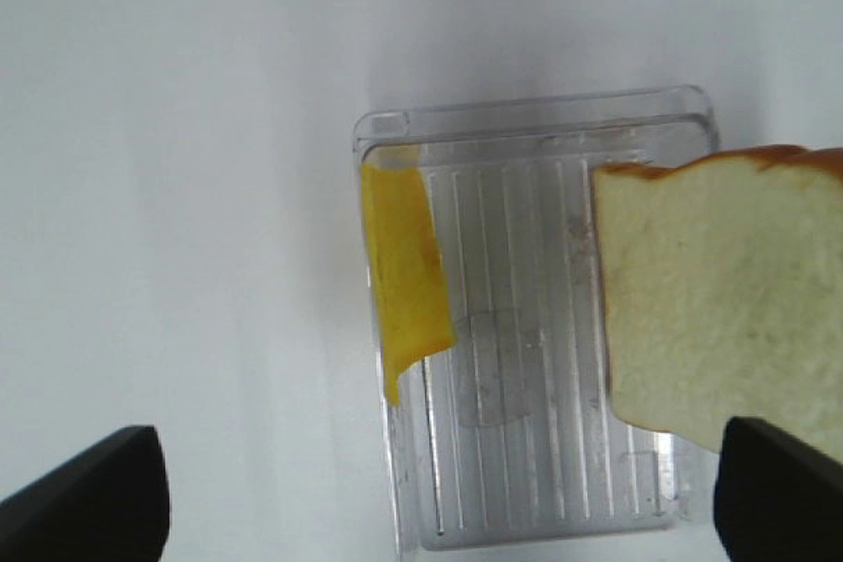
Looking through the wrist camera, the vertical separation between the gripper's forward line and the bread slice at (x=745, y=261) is 0.5 cm up.
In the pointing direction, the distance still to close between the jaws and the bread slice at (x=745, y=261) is 10.1 cm.
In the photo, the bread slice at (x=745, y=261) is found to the right of the gripper.
